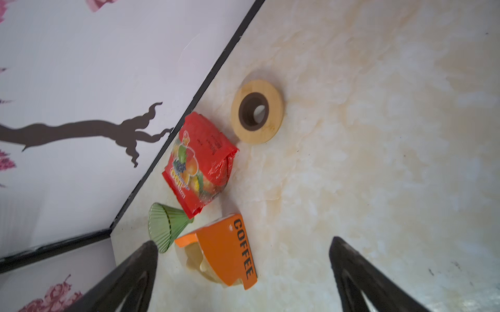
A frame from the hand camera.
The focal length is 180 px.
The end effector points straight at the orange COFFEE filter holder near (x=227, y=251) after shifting 22 mm left and 168 mm down.
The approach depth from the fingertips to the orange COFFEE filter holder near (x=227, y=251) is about 112 mm.
